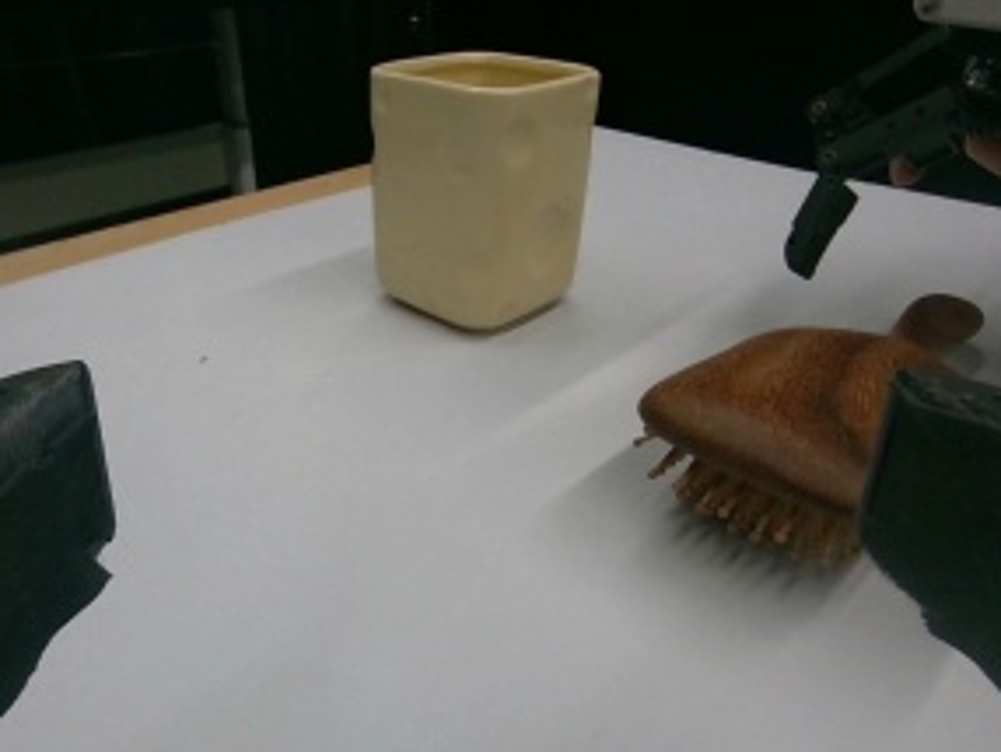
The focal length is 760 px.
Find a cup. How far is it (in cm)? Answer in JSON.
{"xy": [484, 113], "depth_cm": 29.7}
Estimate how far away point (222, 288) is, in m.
0.40
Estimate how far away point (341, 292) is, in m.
0.40
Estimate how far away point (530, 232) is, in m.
0.33
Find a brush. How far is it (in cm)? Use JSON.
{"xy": [768, 414], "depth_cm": 22.8}
